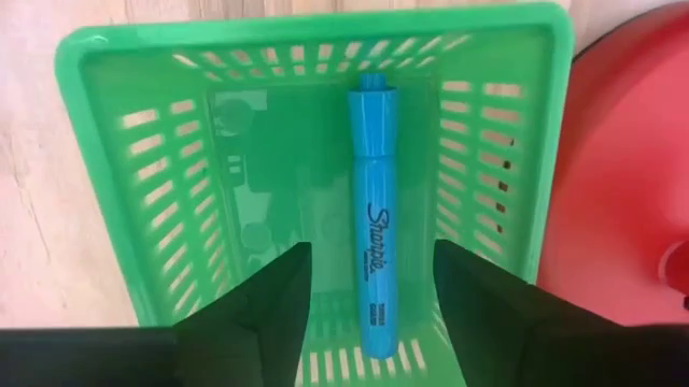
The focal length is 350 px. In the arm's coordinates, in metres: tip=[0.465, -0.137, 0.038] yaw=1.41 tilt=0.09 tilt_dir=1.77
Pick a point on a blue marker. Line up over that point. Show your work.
Blue marker: at (374, 216)
Spot straight below the gripper: (363, 223)
Gap right in the image ≈ 0.004 m
Gap up in the image ≈ 0.003 m
Image right, in the arm's axes = (cos(yaw), sin(yaw)) = (cos(1.41), sin(1.41)) = (0.160, 0.987)
Image up, in the arm's axes = (-sin(yaw), cos(yaw)) = (-0.987, 0.160)
Move = gap right · image right + gap up · image up = 0.004 · (0.160, 0.987) + 0.003 · (-0.987, 0.160) = (-0.002, 0.004) m
Target = tip + move = (0.465, -0.137) + (-0.002, 0.004) = (0.463, -0.133) m
Distance to move = √((-0.002)² + 0.004²) = 0.004 m
Already lined up (within 0.02 m)? 0.004 < 0.02, so yes
